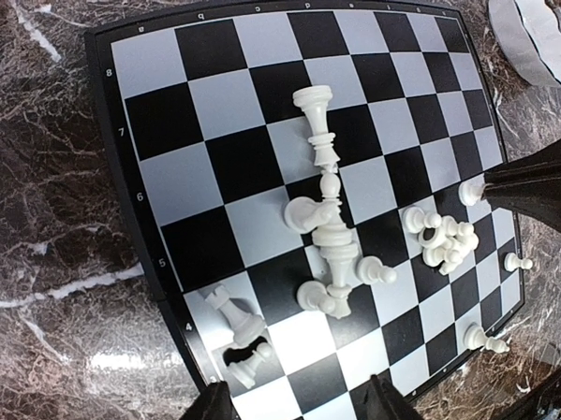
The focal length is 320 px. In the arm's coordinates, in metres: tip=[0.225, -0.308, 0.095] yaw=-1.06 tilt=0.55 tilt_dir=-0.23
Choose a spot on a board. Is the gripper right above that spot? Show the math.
Board: pixel (204, 130)
Spot straight below the gripper: (256, 344)
Offset right in the picture ~ -0.019 m
Offset up in the picture ~ 0.099 m
Picture right, in the arm's axes = (cos(yaw), sin(yaw)) = (cos(-1.06), sin(-1.06)) = (0.489, -0.872)
Picture up, in the arm's axes = (-sin(yaw), cos(yaw)) = (0.872, 0.489)
Move = offset right * picture right + offset up * picture up = -0.019 * (0.489, -0.872) + 0.099 * (0.872, 0.489) = (0.077, 0.065) m
Target = tip + move = (0.225, -0.308) + (0.077, 0.065) = (0.302, -0.243) m
Length of the move = sqrt(0.077**2 + 0.065**2) = 0.101 m
Lined up (within 0.02 m)? 0.101 >= 0.02, so no
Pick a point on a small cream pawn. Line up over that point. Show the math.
Small cream pawn: pixel (371, 271)
Spot straight below the gripper: (256, 344)
Offset right in the picture ~ 0.066 m
Offset up in the picture ~ 0.027 m
Picture right, in the arm's axes = (cos(yaw), sin(yaw)) = (cos(-1.06), sin(-1.06)) = (0.489, -0.872)
Picture up, in the arm's axes = (-sin(yaw), cos(yaw)) = (0.872, 0.489)
Move = offset right * picture right + offset up * picture up = 0.066 * (0.489, -0.872) + 0.027 * (0.872, 0.489) = (0.056, -0.044) m
Target = tip + move = (0.225, -0.308) + (0.056, -0.044) = (0.281, -0.352) m
Length of the move = sqrt(0.056**2 + (-0.044)**2) = 0.071 m
Lined up already (within 0.02 m)? 0.071 >= 0.02, so no
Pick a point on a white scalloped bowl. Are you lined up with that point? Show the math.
White scalloped bowl: pixel (534, 44)
Spot straight below the gripper: (256, 344)
Offset right in the picture ~ 0.260 m
Offset up in the picture ~ 0.219 m
Picture right, in the arm's axes = (cos(yaw), sin(yaw)) = (cos(-1.06), sin(-1.06)) = (0.489, -0.872)
Picture up, in the arm's axes = (-sin(yaw), cos(yaw)) = (0.872, 0.489)
Move = offset right * picture right + offset up * picture up = 0.260 * (0.489, -0.872) + 0.219 * (0.872, 0.489) = (0.318, -0.120) m
Target = tip + move = (0.225, -0.308) + (0.318, -0.120) = (0.543, -0.428) m
Length of the move = sqrt(0.318**2 + (-0.120)**2) = 0.340 m
Lined up (within 0.02 m)? 0.340 >= 0.02, so no
